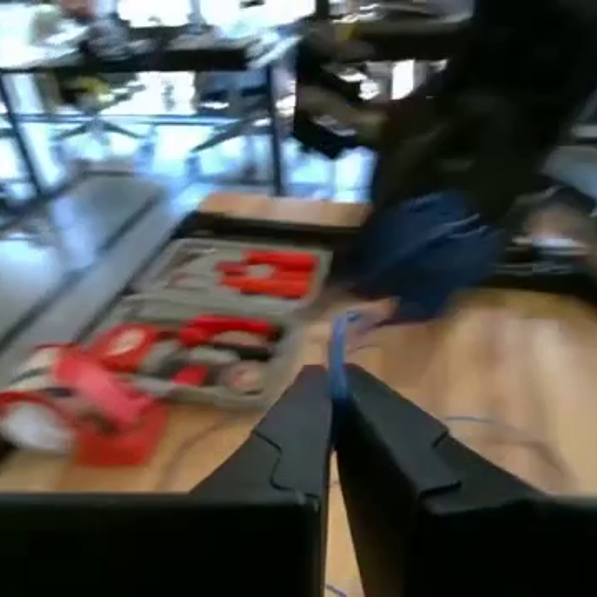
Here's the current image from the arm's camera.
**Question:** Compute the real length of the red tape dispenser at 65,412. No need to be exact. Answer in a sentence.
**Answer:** The longest measurement of the red tape dispenser at 65,412 is around 124mm.

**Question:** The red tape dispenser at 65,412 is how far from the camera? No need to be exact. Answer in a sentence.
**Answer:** The camera's distance to the red tape dispenser at 65,412 comes out to 421mm.

